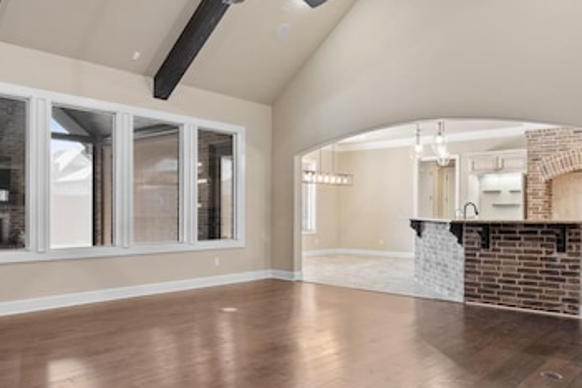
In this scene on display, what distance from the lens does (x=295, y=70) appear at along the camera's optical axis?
8.50 m

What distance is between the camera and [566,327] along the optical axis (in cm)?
494

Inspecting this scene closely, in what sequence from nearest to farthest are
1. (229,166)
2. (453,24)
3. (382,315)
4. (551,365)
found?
(551,365) → (382,315) → (453,24) → (229,166)

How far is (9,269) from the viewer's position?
5.78 metres

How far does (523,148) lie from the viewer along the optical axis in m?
10.1

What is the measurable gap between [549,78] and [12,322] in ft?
21.5

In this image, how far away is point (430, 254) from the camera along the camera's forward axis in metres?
7.45

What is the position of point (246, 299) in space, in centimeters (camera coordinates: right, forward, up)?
(-60, 664, -143)

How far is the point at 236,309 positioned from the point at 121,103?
3252 mm

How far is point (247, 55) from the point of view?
760 cm

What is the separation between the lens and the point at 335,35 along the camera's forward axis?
799 centimetres

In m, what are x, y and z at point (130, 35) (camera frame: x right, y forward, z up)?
(-2.02, 6.48, 1.98)

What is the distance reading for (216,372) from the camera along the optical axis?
3.59 metres

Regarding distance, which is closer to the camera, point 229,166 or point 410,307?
point 410,307

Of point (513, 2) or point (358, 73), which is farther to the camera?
point (358, 73)

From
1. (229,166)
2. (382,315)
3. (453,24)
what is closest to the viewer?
(382,315)

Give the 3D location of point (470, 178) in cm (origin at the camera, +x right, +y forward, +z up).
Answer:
(394, 1084, 32)

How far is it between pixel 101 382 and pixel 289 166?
224 inches

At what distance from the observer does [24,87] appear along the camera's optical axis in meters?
5.98

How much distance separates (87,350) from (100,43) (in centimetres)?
394

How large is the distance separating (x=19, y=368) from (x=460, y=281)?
5083mm

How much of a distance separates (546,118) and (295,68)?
415 cm

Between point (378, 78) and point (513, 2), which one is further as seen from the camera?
point (378, 78)
